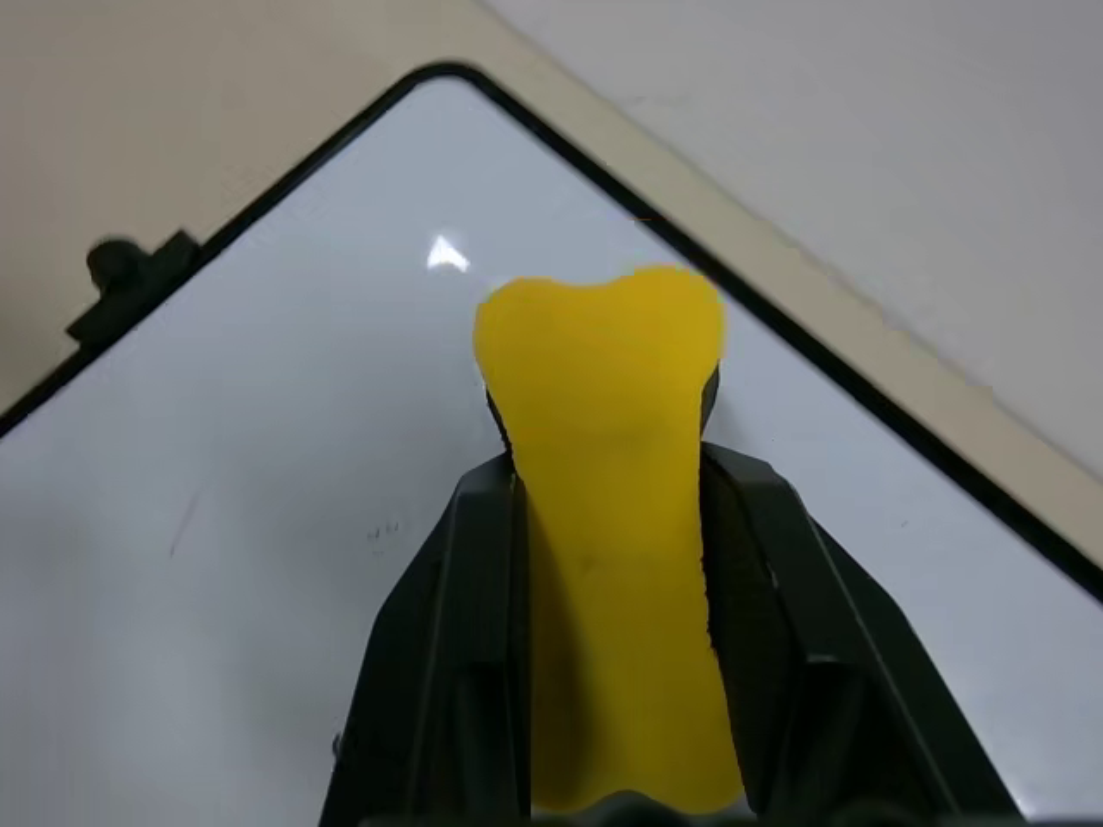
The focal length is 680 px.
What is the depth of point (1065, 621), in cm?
10.1
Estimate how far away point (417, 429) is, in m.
0.119
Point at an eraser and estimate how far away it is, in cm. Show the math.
Location: (607, 519)
Edges: (596, 285), (617, 791)
Size in pixels = √((617 - 596)² + (791 - 285)²) = 506 px
Physical size ≈ 6.3 cm
Distance from the camera = focal length · physical size / size in pixels = 680 · 6.3 / 506 = 8.5 cm
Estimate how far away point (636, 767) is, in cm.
8.2
